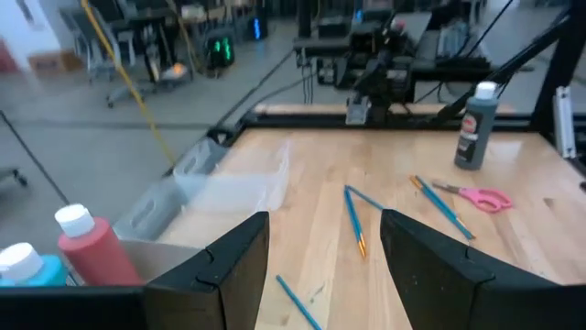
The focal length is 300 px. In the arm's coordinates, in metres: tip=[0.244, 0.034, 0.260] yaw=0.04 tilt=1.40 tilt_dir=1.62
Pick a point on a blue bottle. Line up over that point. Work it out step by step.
Blue bottle: pixel (29, 269)
Where the gripper would land: below the image
Gap right in the image ≈ -0.261 m
Gap up in the image ≈ 0.099 m
Image right, in the arm's axes = (cos(yaw), sin(yaw)) = (cos(0.04), sin(0.04)) = (0.999, 0.040)
Image up, in the arm's axes = (-sin(yaw), cos(yaw)) = (-0.040, 0.999)
Move = gap right * image right + gap up * image up = -0.261 * (0.999, 0.040) + 0.099 * (-0.040, 0.999) = (-0.265, 0.088) m
Goal = tip + move = (0.244, 0.034) + (-0.265, 0.088) = (-0.021, 0.122) m
Length of the move = sqrt((-0.265)^2 + 0.088^2) = 0.279 m
Lined up before moving (within 0.02 m)? 0.279 >= 0.02, so no
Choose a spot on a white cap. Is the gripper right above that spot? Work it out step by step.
White cap: pixel (74, 218)
Where the gripper would land: below the image
Gap right in the image ≈ -0.246 m
Gap up in the image ≈ 0.149 m
Image right, in the arm's axes = (cos(yaw), sin(yaw)) = (cos(0.04), sin(0.04)) = (0.999, 0.040)
Image up, in the arm's axes = (-sin(yaw), cos(yaw)) = (-0.040, 0.999)
Move = gap right * image right + gap up * image up = -0.246 * (0.999, 0.040) + 0.149 * (-0.040, 0.999) = (-0.252, 0.139) m
Goal = tip + move = (0.244, 0.034) + (-0.252, 0.139) = (-0.008, 0.173) m
Length of the move = sqrt((-0.252)^2 + 0.139^2) = 0.288 m
Lined up (within 0.02 m)? 0.288 >= 0.02, so no
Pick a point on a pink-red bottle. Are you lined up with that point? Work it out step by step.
Pink-red bottle: pixel (90, 246)
Where the gripper would land: below the image
Gap right in the image ≈ -0.239 m
Gap up in the image ≈ 0.141 m
Image right, in the arm's axes = (cos(yaw), sin(yaw)) = (cos(0.04), sin(0.04)) = (0.999, 0.040)
Image up, in the arm's axes = (-sin(yaw), cos(yaw)) = (-0.040, 0.999)
Move = gap right * image right + gap up * image up = -0.239 * (0.999, 0.040) + 0.141 * (-0.040, 0.999) = (-0.244, 0.131) m
Goal = tip + move = (0.244, 0.034) + (-0.244, 0.131) = (0.000, 0.165) m
Length of the move = sqrt((-0.244)^2 + 0.131^2) = 0.277 m
Lined up (within 0.02 m)? 0.277 >= 0.02, so no
